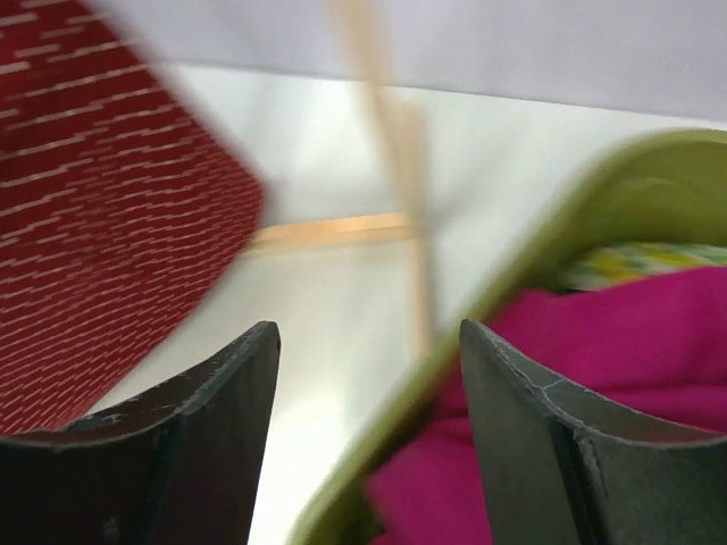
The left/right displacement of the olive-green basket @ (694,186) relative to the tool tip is 203 millimeters right.
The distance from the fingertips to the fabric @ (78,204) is 219 millimeters.
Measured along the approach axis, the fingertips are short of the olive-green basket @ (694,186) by 154 millimeters.
